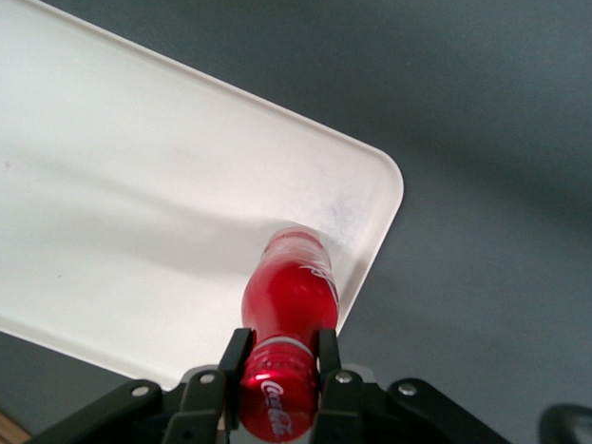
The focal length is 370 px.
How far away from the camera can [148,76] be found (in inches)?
11.39

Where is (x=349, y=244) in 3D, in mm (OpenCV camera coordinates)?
(46, 20, 314)

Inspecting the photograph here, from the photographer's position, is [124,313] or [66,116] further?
[124,313]

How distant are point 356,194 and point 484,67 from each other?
14.3 cm

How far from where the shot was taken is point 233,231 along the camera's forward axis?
1.023ft

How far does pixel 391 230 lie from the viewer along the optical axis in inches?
12.33

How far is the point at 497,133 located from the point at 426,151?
2.40 inches

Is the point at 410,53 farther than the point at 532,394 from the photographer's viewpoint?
No

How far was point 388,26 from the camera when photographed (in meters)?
0.28

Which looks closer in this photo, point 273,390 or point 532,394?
point 273,390

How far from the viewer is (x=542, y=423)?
0.35m

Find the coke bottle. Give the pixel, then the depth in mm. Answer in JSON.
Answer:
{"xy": [290, 295], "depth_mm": 166}

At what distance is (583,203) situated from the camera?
309 millimetres

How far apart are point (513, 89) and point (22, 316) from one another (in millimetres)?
462

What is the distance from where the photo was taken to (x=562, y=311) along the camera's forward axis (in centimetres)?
32.8

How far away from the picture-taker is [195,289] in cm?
32.1

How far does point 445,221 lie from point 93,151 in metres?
0.30

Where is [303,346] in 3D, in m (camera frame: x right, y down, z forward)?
(0.003, 0.046, 0.135)
